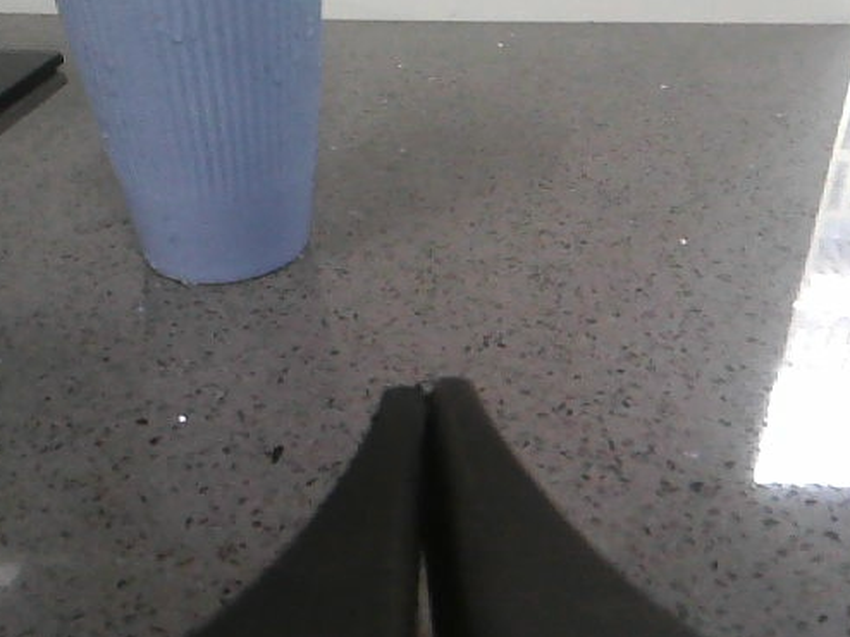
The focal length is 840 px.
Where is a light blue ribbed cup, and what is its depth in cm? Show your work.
Location: (193, 80)
Edges: (85, 90), (320, 90)
Size in the image = 320 - 85 = 235 px
True size ≈ 6.8 cm
Depth = focal length × true size / size in the image = 840 × 6.8 / 235 = 24.3 cm
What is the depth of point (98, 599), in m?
0.171
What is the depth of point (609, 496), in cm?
19.4
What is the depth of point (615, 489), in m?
0.195
